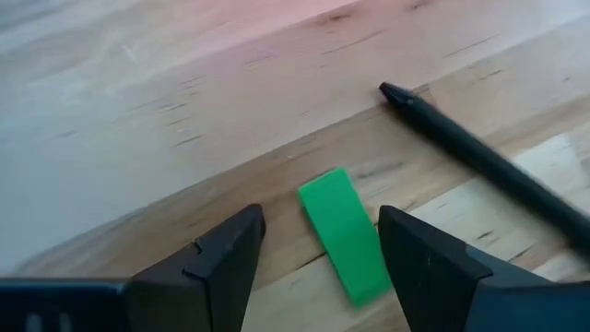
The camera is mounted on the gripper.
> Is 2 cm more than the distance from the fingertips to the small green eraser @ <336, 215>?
Yes.
